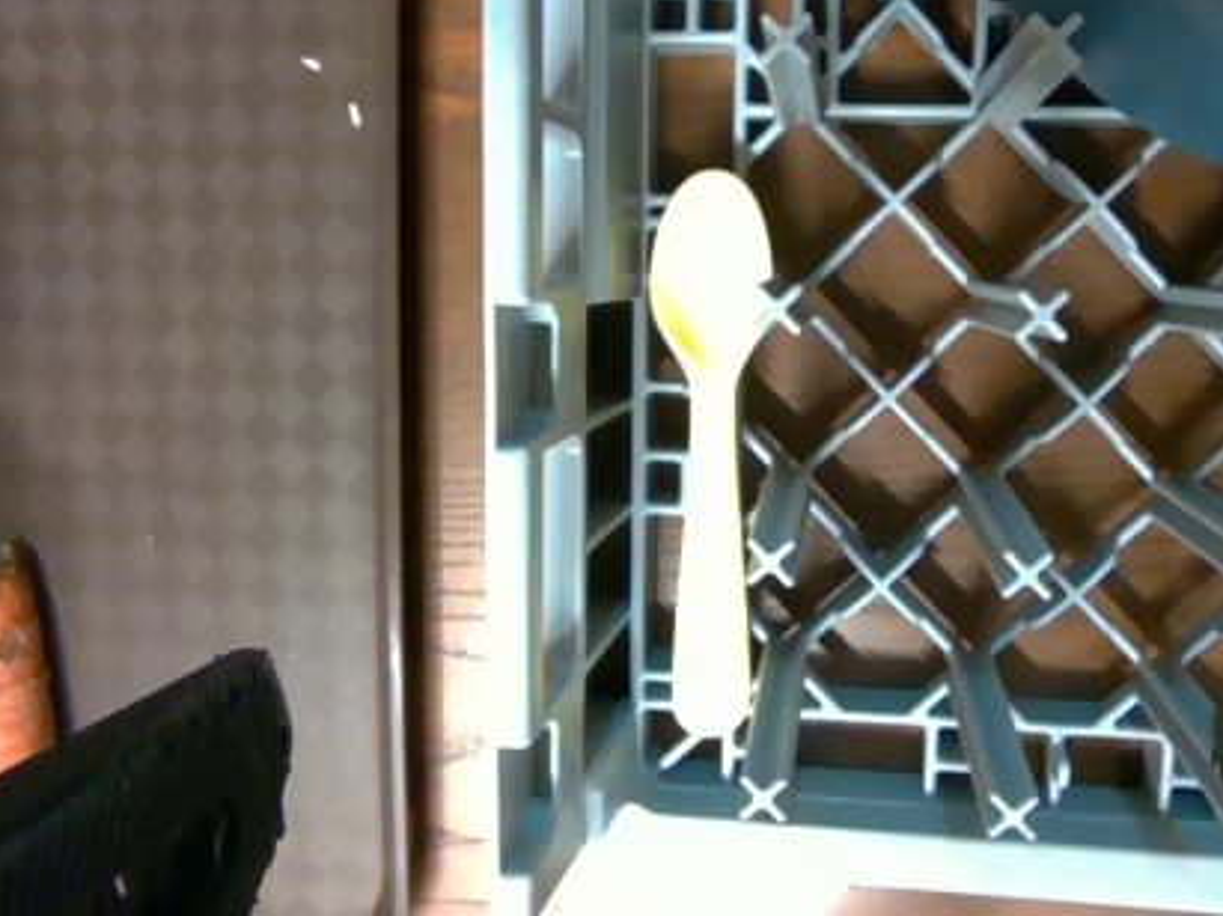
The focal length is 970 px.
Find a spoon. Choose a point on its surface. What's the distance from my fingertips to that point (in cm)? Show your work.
Where the fingertips would meet: pixel (741, 731), depth ~ 9.5 cm
Spoon: pixel (709, 266), depth ~ 25.7 cm
Ahead = object depth - fingertip depth = 25.7 - 9.5 = 16.2 cm
Right of the fingertips ~ -0.9 cm
Down from the fingertips ~ -6.4 cm
Total distance = sqrt(ahead**2 + right**2 + down**2) = sqrt(16.2**2 + (-0.9)**2 + (-6.4)**2) = 17.4 cm
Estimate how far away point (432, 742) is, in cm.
31.6
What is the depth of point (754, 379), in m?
0.289
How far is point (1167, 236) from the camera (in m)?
0.270
